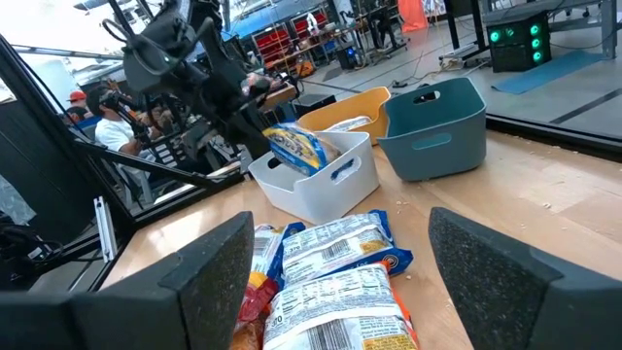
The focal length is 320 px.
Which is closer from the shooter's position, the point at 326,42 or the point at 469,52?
the point at 469,52

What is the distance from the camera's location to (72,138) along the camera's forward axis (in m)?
0.661

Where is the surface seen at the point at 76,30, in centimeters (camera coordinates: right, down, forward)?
(-251.9, -158.5, 333.2)

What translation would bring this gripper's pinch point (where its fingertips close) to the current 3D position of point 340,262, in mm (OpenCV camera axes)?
(19, 66, 204)

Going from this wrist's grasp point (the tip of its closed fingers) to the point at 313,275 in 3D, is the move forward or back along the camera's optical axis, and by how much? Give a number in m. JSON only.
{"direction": "forward", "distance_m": 0.202}

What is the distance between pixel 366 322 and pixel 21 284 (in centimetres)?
89.5

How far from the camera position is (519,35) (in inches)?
99.45

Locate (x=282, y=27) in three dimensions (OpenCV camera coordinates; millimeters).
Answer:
(-337, -1790, 3711)

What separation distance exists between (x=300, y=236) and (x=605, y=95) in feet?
7.652

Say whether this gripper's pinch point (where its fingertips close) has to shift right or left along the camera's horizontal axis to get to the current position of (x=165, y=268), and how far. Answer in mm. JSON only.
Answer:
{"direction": "left", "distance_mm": 42}

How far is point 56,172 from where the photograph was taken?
9.407ft

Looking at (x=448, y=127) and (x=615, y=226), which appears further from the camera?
(x=448, y=127)

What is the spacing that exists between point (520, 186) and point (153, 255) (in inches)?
23.39

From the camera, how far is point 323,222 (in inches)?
17.53

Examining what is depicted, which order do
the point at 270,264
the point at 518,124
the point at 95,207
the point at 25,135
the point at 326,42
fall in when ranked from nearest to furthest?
the point at 270,264 → the point at 518,124 → the point at 95,207 → the point at 25,135 → the point at 326,42

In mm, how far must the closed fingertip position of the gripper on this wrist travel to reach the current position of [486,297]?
48

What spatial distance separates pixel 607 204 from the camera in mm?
291

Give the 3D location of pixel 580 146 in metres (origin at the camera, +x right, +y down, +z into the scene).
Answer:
(0.318, -0.037, 0.365)

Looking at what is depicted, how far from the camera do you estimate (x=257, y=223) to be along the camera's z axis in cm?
53.2

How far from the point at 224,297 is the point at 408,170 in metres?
0.393

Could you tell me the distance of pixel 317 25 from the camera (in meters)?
3.856

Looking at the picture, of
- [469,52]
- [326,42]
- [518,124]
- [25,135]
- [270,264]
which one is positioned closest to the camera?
[270,264]

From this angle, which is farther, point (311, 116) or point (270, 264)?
point (311, 116)

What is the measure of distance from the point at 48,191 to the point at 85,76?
50.21 inches

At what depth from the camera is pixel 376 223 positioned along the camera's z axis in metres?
0.362

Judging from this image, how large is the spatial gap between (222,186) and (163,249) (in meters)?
0.206

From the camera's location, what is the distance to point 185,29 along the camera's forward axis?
47.8cm
